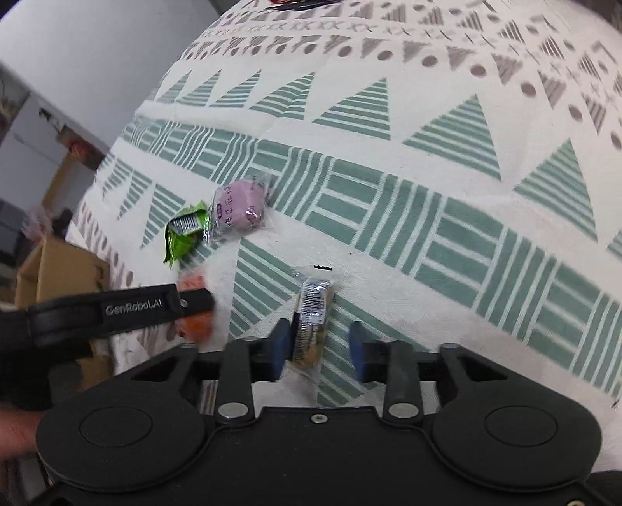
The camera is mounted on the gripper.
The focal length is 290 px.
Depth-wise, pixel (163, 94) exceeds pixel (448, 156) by 200 mm.
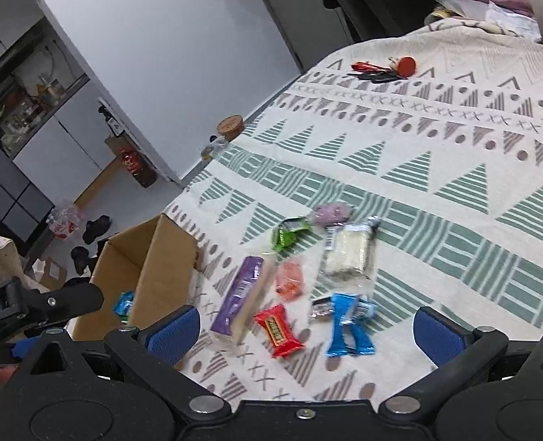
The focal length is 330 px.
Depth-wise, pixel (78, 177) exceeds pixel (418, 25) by 1738 mm.
